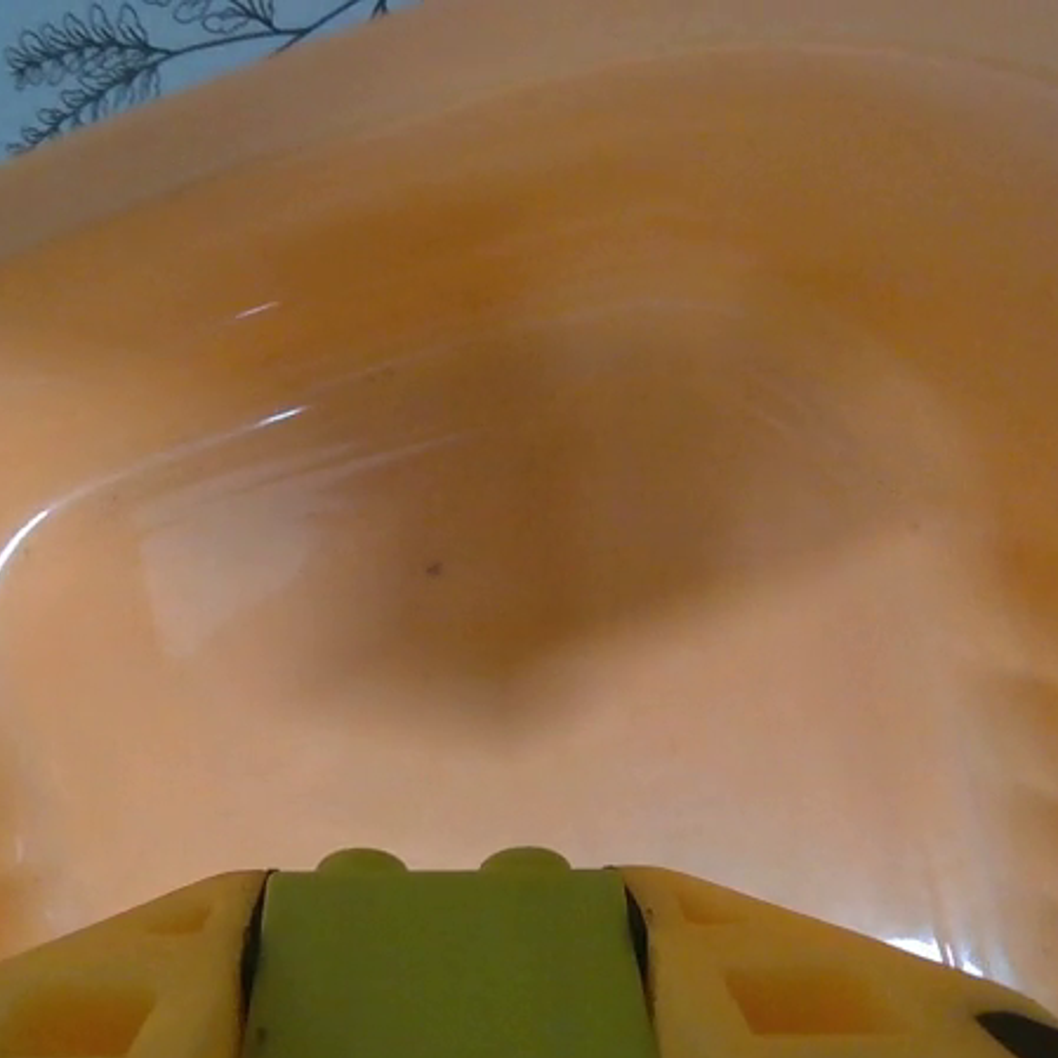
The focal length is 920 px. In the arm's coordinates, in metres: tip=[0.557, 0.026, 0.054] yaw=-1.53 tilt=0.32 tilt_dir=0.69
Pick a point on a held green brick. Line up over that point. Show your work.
Held green brick: pixel (437, 979)
Where the gripper would land: (442, 915)
Error right in the picture ≈ 0.002 m
Error up in the picture ≈ 0.004 m
Picture right, in the arm's axes = (cos(yaw), sin(yaw)) = (cos(-1.53), sin(-1.53)) = (0.041, -0.999)
Picture up, in the arm's axes = (-sin(yaw), cos(yaw)) = (0.999, 0.041)
Move = error right × picture right + error up × picture up = 0.002 × (0.041, -0.999) + 0.004 × (0.999, 0.041) = (0.004, -0.002) m
Goal = tip + move = (0.557, 0.026) + (0.004, -0.002) = (0.561, 0.024) m
Length of the move = √(0.004² + (-0.002)²) = 0.004 m
Already lined up (within 0.02 m)? 0.004 < 0.02, so yes
